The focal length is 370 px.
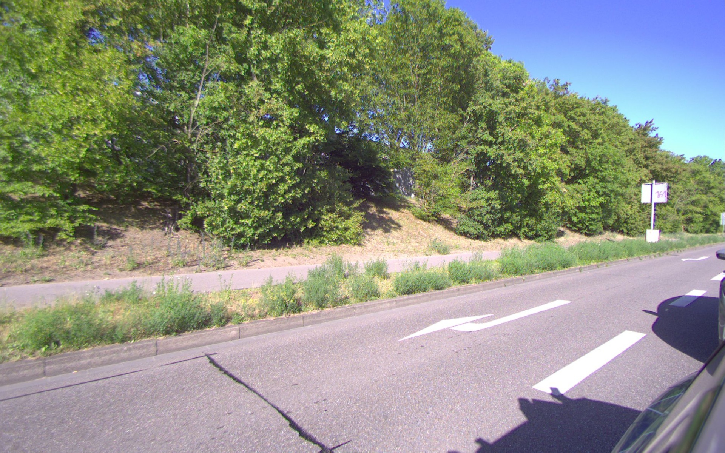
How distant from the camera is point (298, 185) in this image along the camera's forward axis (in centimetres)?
1119

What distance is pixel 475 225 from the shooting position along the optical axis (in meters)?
18.2

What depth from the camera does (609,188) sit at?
1051 inches

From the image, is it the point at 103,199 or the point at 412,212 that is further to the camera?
the point at 412,212

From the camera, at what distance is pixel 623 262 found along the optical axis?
15578mm

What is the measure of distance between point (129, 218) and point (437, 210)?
513 inches

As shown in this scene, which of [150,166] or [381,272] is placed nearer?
[381,272]

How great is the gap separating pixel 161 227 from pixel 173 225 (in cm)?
32

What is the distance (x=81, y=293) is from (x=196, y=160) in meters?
7.00

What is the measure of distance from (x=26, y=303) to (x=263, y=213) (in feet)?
17.6

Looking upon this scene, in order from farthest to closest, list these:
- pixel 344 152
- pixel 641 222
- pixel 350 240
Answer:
pixel 641 222
pixel 344 152
pixel 350 240

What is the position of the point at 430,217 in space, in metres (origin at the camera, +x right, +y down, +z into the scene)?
(3.59, -0.23, 18.46)

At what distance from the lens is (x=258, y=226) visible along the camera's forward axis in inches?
417

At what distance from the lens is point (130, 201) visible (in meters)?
11.1

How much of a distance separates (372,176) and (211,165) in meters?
8.85

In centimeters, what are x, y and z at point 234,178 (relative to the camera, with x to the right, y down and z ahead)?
(-317, -108, 965)

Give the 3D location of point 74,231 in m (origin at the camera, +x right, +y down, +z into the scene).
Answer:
(-6.79, 0.23, 8.98)

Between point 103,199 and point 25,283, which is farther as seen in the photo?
point 103,199

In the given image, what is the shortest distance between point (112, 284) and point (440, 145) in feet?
61.6

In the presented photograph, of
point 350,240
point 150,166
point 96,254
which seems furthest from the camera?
point 350,240

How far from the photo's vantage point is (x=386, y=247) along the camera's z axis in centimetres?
1347

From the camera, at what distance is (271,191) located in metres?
10.5

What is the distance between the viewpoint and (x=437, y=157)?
20146 mm
